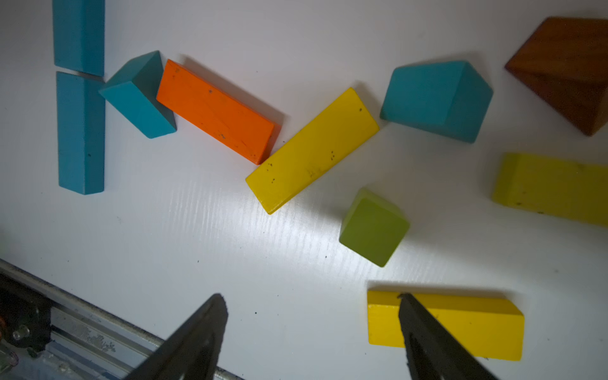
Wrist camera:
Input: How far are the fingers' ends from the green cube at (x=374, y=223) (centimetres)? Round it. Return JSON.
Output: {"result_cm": 6}
